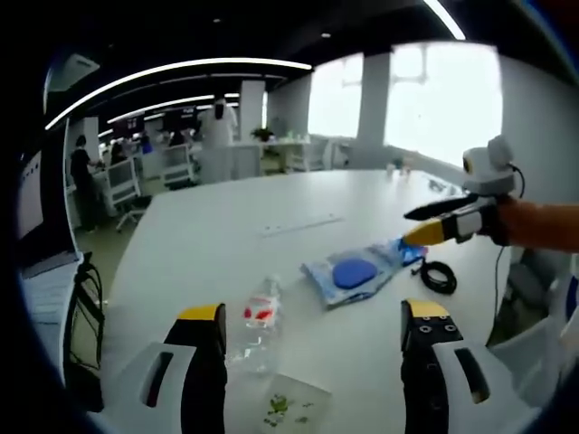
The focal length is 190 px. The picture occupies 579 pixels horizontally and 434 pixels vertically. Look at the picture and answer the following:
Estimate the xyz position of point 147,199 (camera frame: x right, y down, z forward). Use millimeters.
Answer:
(-2820, -428, 2484)

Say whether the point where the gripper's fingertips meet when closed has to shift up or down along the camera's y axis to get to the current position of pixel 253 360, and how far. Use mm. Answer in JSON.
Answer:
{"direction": "down", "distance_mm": 152}

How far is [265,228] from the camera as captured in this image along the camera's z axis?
0.564m

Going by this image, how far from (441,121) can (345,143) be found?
5.493 feet

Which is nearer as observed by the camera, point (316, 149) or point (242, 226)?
point (242, 226)

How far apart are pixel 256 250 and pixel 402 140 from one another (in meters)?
2.735

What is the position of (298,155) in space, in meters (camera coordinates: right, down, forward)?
(-0.180, -1.174, 3.194)

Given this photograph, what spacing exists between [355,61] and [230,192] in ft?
11.613

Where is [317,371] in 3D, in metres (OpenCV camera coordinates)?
(0.014, 0.212, 0.217)

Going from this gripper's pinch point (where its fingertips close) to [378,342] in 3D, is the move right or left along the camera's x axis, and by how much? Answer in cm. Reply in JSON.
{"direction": "right", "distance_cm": 11.8}

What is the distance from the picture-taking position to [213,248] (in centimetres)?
45.8

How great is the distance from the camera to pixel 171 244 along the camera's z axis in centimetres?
44.8

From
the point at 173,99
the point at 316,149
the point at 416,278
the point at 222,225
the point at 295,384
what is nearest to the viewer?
the point at 295,384

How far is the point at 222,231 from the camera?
1.739 ft

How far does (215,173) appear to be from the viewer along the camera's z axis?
1.199 metres

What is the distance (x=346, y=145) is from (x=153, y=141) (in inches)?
178.54

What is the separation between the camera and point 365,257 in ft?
1.459

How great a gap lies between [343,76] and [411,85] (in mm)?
1570

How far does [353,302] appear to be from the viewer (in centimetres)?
33.9

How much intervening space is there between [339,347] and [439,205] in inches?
10.75

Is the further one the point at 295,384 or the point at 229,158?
the point at 229,158

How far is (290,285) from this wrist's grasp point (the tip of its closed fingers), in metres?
0.262

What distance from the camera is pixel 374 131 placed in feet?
8.983

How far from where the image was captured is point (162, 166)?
202.8cm

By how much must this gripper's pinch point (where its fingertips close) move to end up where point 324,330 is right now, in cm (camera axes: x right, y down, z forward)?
(2.9, 12.6, 15.9)

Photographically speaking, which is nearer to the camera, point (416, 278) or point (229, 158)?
point (416, 278)

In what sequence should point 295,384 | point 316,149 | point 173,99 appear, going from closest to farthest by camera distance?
point 295,384, point 316,149, point 173,99
